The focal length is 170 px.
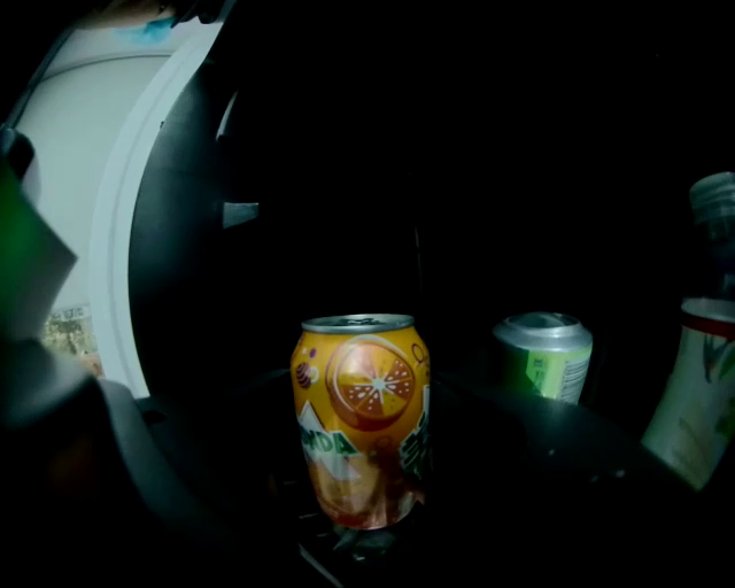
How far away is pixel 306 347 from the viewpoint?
0.067 m

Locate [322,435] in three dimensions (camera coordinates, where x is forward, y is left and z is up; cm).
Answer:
(5.5, 1.7, -5.9)

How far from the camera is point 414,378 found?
0.061 metres

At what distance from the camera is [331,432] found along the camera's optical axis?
0.179 feet

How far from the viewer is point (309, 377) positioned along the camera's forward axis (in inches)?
2.33

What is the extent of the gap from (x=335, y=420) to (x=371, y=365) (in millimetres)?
26

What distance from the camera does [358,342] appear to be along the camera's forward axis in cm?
6.1

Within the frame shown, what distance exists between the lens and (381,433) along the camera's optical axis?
0.055 m

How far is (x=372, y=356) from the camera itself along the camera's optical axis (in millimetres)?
58

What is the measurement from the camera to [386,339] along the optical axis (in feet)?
0.209

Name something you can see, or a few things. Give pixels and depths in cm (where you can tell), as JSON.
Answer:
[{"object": "bottle", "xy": [701, 368]}, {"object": "orange can", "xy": [358, 420], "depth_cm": 5.4}, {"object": "green can", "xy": [541, 356]}]

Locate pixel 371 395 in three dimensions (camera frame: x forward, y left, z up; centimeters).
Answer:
(5.4, -0.2, -3.8)
